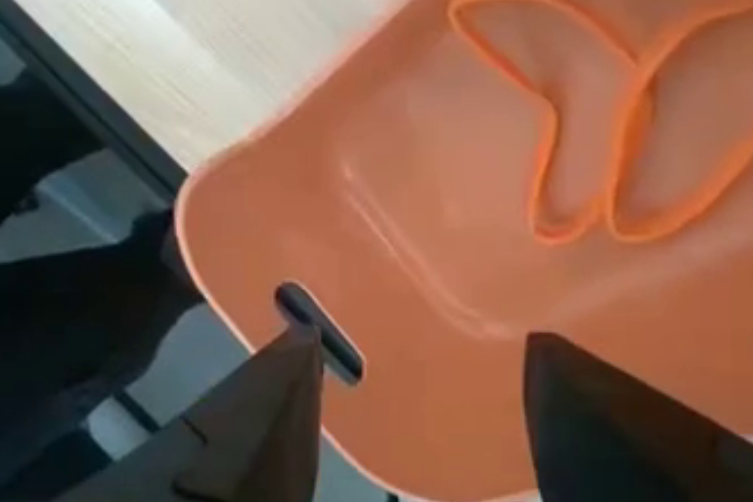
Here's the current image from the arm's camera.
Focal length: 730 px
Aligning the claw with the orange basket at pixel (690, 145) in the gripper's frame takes 6 centimeters to the right and 2 centimeters up.
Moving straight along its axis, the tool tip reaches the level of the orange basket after 7 centimeters.
